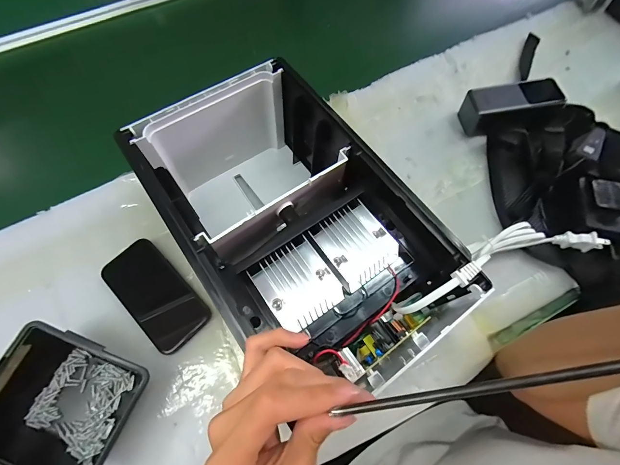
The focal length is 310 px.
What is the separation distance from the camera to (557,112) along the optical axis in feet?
1.569

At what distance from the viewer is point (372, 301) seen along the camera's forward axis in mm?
304

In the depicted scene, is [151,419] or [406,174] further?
[406,174]

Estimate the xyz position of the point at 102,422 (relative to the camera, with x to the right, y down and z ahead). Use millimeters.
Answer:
(-227, 208, 338)

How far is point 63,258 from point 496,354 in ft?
1.883

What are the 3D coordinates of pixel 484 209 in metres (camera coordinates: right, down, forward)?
(0.256, -0.034, 0.457)

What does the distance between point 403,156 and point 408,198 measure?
21.1 centimetres

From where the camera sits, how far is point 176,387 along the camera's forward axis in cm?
35.8

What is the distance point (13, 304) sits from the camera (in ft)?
1.305

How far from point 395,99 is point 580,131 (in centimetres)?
26.9

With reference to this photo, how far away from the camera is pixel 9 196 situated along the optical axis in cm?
58.8

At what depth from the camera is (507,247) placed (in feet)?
1.325

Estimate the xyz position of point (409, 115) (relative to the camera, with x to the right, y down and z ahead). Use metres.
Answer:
(0.168, -0.198, 0.526)

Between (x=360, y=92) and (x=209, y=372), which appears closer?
(x=209, y=372)

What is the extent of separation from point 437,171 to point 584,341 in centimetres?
31.0

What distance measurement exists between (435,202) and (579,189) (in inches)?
7.18

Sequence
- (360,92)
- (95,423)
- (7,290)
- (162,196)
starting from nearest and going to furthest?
(162,196), (95,423), (7,290), (360,92)

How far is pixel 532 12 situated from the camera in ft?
2.075

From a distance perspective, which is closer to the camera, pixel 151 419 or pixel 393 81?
pixel 151 419

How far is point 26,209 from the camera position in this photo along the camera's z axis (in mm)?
612

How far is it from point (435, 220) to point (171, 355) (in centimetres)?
33.4

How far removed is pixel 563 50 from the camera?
624mm

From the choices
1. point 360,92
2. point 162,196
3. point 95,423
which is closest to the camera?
point 162,196
